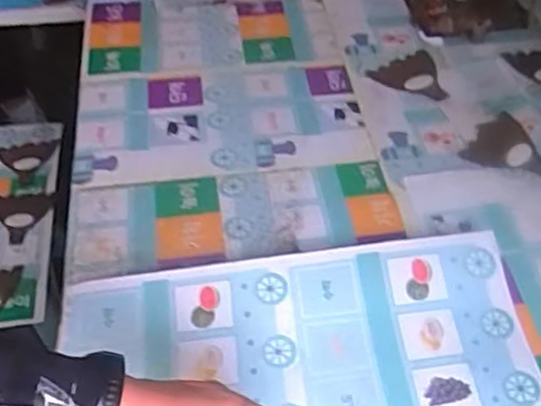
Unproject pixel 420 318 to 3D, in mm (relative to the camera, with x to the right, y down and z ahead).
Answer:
(173, 133, 730)

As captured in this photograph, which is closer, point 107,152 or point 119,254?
point 119,254

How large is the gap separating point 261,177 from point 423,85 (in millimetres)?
320

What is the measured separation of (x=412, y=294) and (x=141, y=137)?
469 mm

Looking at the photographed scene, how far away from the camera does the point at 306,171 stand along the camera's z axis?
0.922 m

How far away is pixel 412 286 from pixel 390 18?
0.604 meters

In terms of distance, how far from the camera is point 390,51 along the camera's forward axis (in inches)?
44.08

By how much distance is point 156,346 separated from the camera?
2.388 feet

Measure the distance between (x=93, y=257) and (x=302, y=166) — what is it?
0.313 meters

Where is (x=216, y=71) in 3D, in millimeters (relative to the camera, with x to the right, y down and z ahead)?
(-88, -216, 1087)

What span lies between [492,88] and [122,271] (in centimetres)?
63.9

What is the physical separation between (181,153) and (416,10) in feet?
1.682

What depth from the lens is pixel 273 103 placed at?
1.036 meters

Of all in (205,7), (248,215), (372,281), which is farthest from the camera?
(205,7)

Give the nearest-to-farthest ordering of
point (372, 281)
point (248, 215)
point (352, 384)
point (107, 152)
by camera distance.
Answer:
point (352, 384) < point (372, 281) < point (248, 215) < point (107, 152)

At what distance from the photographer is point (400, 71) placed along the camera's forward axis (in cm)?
106.3

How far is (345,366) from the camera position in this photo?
70.0cm

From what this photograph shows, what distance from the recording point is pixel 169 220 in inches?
33.53

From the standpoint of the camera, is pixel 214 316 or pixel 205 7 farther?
pixel 205 7

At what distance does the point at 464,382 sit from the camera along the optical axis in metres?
0.677

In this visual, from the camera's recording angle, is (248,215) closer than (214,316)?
No

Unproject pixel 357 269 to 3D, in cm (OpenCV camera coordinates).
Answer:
(10.3, 8.0, 76.1)

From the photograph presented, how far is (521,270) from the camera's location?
77.2cm
